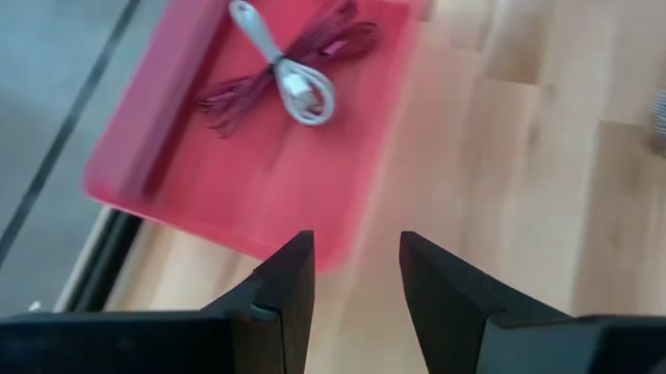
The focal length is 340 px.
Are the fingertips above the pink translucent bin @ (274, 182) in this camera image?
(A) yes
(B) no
B
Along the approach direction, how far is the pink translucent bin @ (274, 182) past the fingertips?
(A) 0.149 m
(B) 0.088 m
A
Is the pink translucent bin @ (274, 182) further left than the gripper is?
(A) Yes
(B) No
A
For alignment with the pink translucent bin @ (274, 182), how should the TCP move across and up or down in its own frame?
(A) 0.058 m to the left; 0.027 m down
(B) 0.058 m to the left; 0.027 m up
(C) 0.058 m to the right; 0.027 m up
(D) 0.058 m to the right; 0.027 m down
A
